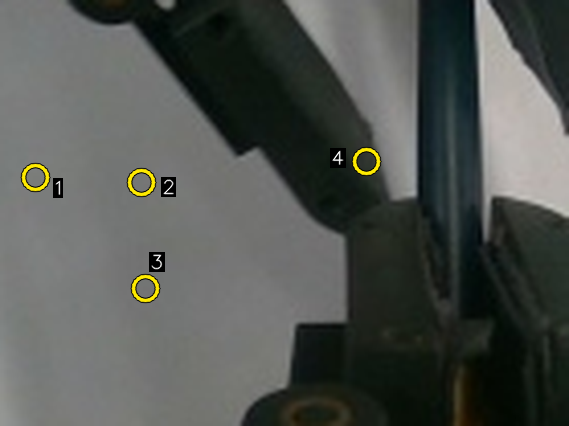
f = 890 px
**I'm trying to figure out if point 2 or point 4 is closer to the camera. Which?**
Point 4

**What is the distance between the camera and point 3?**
Around 16.8 cm

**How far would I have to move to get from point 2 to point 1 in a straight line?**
Around 2.2 cm

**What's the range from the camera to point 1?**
Around 17.6 cm

